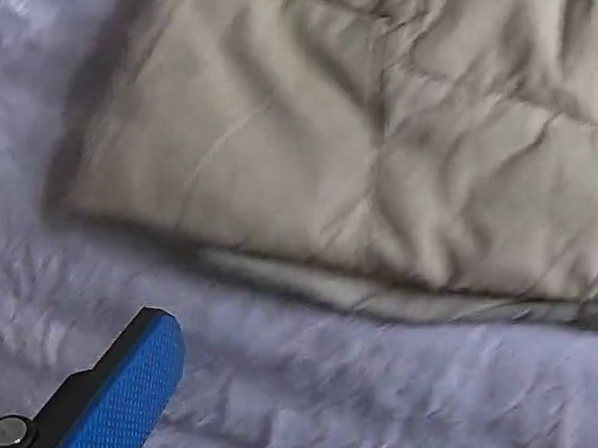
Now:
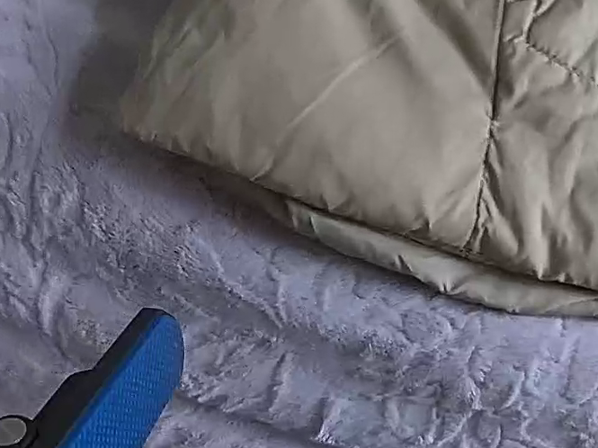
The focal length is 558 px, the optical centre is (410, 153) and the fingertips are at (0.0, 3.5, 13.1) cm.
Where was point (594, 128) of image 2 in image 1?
[483, 137]
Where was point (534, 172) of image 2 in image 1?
[419, 190]
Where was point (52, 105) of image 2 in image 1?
[34, 191]
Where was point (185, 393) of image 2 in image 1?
[161, 412]
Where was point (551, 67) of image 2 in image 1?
[430, 87]
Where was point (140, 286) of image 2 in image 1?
[114, 326]
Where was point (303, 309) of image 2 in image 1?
[232, 336]
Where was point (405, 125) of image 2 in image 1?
[287, 168]
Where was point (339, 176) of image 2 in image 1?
[232, 221]
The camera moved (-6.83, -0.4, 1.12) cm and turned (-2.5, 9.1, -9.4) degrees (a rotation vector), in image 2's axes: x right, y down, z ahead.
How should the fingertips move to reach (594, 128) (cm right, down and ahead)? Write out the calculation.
In image 1: (483, 137)
Lens distortion: small
Without the rotation = (483, 137) rotated by (2.5, -9.1, 9.4) degrees = (398, 118)
Parallax in x = 398 − 594 = -196 px
Pixels from centre = 398 − 410 = -12 px
Depth = (focal length × move right − pixels from centre × move ahead) ÷ parallax = (558 × (-6.83) − (-12) × 1.12) ÷ (-196) = (-3811.14 − (-13.44)) ÷ (-196) = -3797.7 ÷ (-196) = 19.4 cm
Right of the camera ≈ 6.7 cm
Down from the camera ≈ -0.9 cm
From the fingertips = (right, down, depth) − fingertips = (6.7, -0.9, 19.4) − (0.0, 3.5, 13.1) = (6.7, -4.4, 6.3) cm
Is that point where the fingertips would close? no
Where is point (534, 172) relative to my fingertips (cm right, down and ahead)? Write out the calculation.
In image 1: (419, 190)
Lens distortion: small
Without the rotation = (419, 190) rotated by (2.5, -9.1, 9.4) degrees = (326, 160)
Parallax in x = 326 − 534 = -208 px
Pixels from centre = 326 − 410 = -84 px
Depth = (focal length × move right − pixels from centre × move ahead) ÷ parallax = (558 × (-6.83) − (-84) × 1.12) ÷ (-208) = (-3811.14 − (-94.08)) ÷ (-208) = -3717.06 ÷ (-208) = 17.9 cm
Right of the camera = (x − centre x) × depth ÷ focal length = (534 − 410) × 17.9 ÷ 558 = 4.0 cm
Down from the camera = (y − centre y) × depth ÷ focal length = (172 − 153) × 17.9 ÷ 558 = 0.6 cm
From the fingertips = (right, down, depth) − fingertips = (4.0, 0.6, 17.9) − (0.0, 3.5, 13.1) = (4.0, -2.9, 4.8) cm
Is that point where the fingertips would close? no
